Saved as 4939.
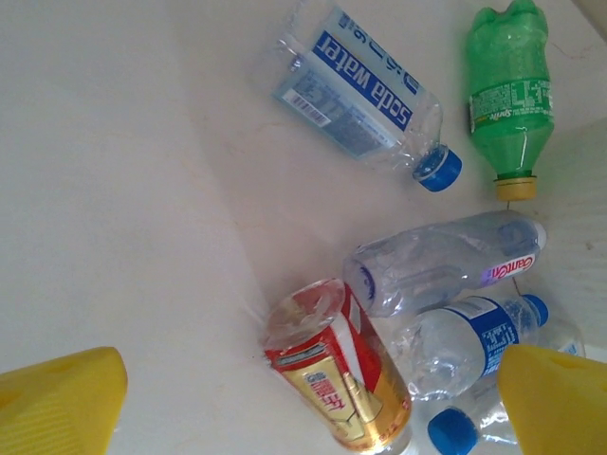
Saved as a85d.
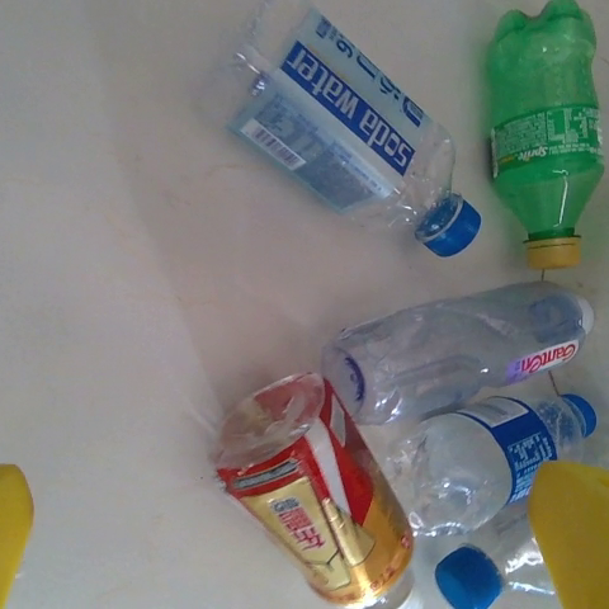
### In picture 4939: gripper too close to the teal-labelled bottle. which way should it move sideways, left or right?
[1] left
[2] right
1

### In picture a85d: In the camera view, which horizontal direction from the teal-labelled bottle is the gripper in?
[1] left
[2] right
1

